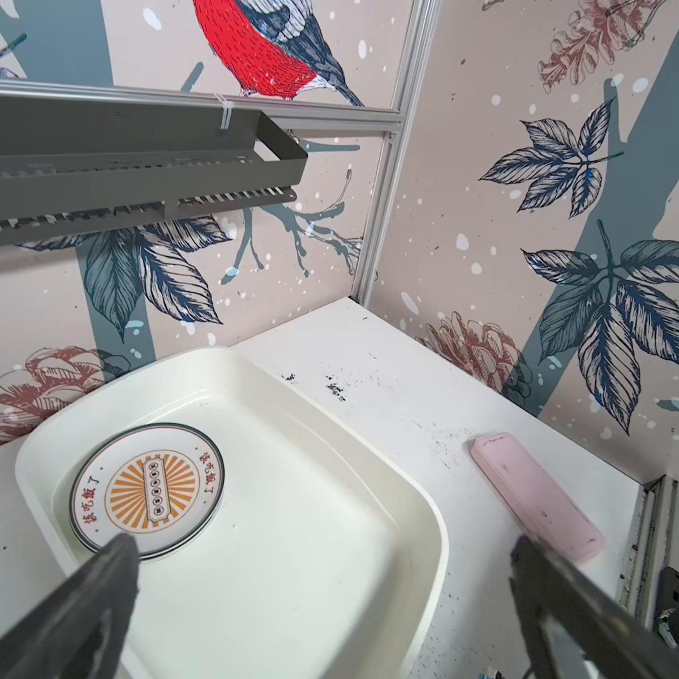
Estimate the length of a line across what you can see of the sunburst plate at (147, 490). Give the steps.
True size ≈ 17.9 cm
Opposite edges: (77, 477), (218, 500)
Size in pixels = √((218 − 77)² + (500 − 477)²) = 143 px
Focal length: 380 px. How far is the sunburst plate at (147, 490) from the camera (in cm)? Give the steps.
Distance = focal length × true size / size in pixels = 380 × 17.9 / 143 = 47.6 cm
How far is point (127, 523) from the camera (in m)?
0.46
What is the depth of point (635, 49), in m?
0.55
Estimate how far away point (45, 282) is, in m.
0.51
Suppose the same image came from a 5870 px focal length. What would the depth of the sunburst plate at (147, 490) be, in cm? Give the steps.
Distance = focal length × true size / size in pixels = 5870 × 17.9 / 143 = 734.8 cm
